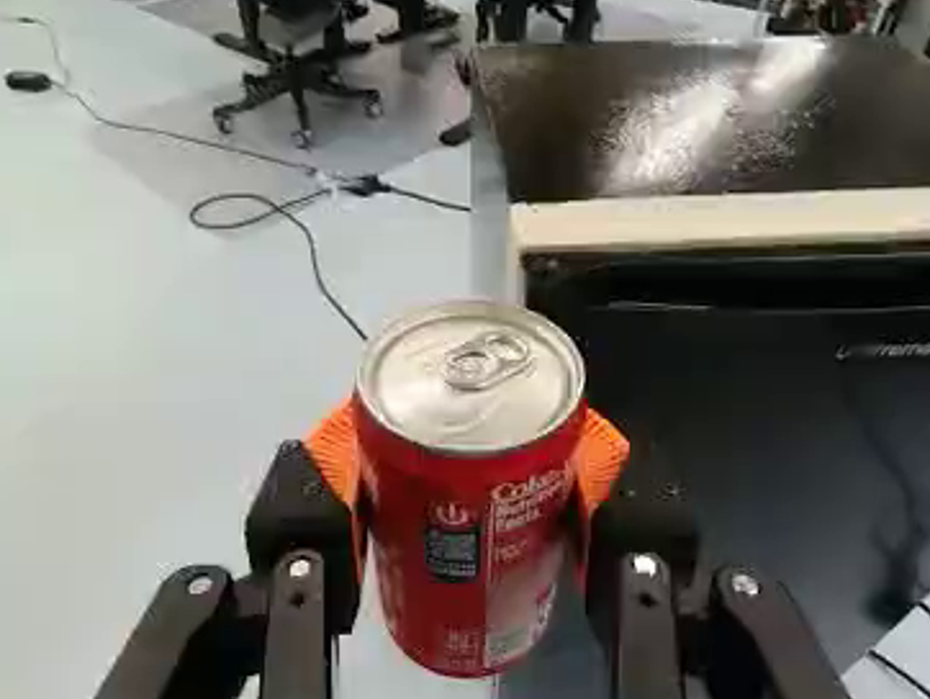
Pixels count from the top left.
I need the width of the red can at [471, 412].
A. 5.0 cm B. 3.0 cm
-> A.
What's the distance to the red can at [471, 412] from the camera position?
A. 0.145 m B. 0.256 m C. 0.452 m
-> A.
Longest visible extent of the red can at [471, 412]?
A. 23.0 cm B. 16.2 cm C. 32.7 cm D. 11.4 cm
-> D.
